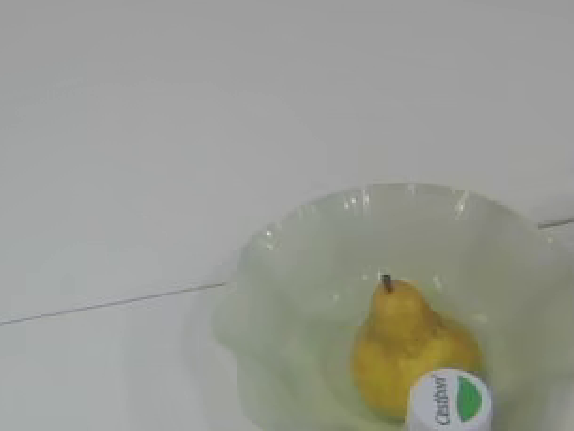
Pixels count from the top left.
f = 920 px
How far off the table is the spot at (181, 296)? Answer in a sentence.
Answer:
It's 0.0 in up.
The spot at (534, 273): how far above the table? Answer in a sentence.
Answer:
Its height is 1.6 in.
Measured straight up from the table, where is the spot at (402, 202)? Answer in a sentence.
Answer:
Its height is 1.7 in.
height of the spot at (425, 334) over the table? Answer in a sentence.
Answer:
Its height is 2.7 in.
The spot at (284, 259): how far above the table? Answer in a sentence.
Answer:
Its height is 1.4 in.
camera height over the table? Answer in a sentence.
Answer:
The camera is at 18.9 in.
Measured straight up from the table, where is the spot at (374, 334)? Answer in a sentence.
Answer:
Its height is 2.4 in.
